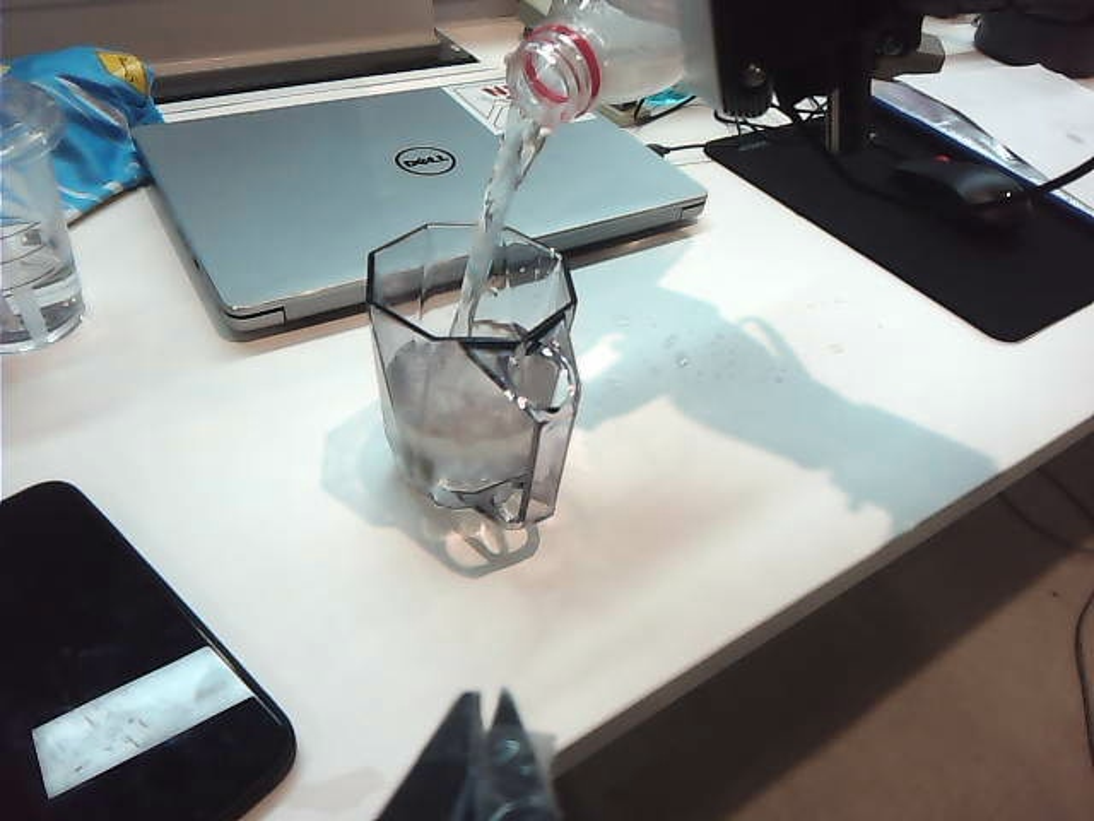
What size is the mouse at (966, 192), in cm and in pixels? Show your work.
Actual size ≈ 10.2 cm
Opposite edges: (892, 174), (1031, 208)
Size in pixels = sqrt((1031 - 892)^2 + (208 - 174)^2) = 143 px
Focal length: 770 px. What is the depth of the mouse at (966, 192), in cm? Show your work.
Distance = focal length * actual size / size in pixels = 770 * 10.2 / 143 = 54.9 cm
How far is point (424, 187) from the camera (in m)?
0.497
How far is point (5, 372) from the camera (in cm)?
37.4
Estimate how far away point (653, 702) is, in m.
0.291
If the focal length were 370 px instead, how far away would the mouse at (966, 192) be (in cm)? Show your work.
Distance = focal length * actual size / size in pixels = 370 * 10.2 / 143 = 26.4 cm
